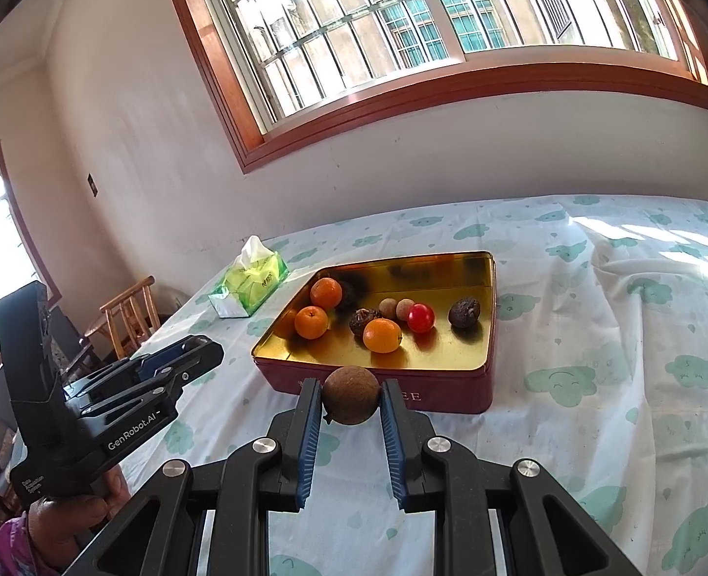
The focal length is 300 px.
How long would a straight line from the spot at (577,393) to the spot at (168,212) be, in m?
About 1.731 meters.
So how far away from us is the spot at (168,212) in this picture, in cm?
About 136.0 centimeters.
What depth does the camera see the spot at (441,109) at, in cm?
About 59.9 centimeters.
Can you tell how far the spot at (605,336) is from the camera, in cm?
About 20.5 centimeters.
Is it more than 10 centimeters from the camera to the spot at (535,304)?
Yes.
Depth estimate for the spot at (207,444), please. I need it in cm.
About 26.7 centimeters.
